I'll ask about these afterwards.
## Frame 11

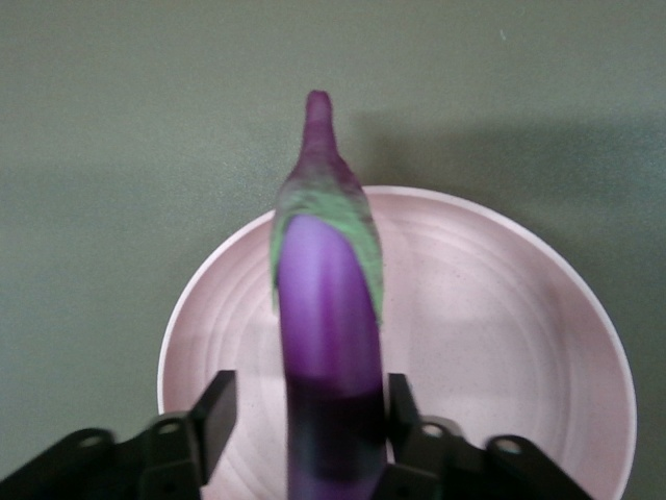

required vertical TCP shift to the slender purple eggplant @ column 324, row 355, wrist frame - up by 4 cm
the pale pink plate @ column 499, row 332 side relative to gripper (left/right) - right
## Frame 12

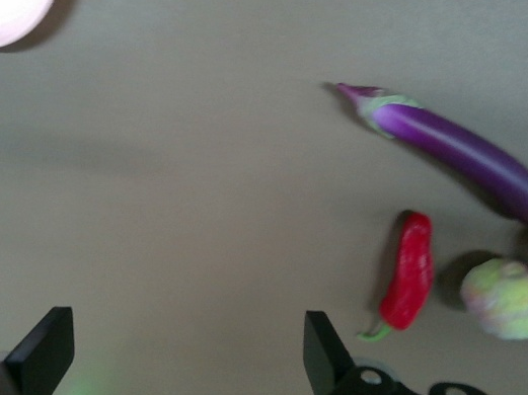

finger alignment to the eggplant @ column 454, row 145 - right by 22 cm, up by 8 cm
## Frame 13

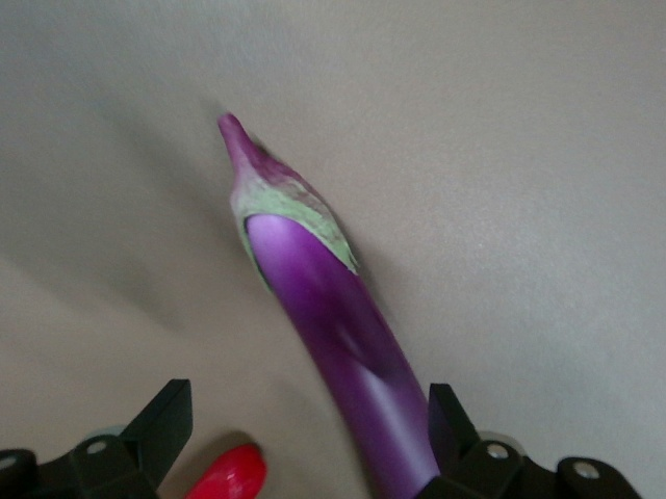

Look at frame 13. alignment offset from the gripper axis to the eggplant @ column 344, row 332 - right by 1 cm, up by 3 cm
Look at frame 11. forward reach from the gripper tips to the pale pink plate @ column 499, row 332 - 1 cm
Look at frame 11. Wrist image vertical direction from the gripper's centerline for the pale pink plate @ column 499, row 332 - up
